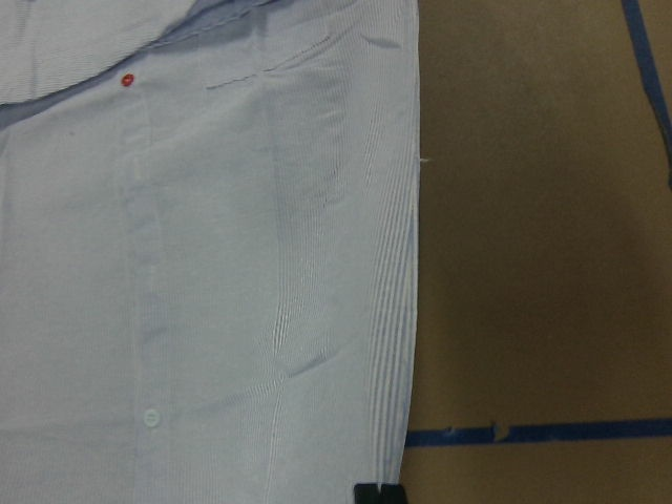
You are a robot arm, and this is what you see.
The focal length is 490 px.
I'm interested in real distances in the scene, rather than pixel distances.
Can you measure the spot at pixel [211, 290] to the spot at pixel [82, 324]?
The distance is about 0.120 m.
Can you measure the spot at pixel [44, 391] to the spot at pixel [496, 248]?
The distance is about 0.368 m.
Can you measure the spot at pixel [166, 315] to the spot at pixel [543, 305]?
The distance is about 0.267 m.
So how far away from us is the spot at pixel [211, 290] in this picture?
0.364 m.
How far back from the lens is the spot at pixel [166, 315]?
About 0.370 m.
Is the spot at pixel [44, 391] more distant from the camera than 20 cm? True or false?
true
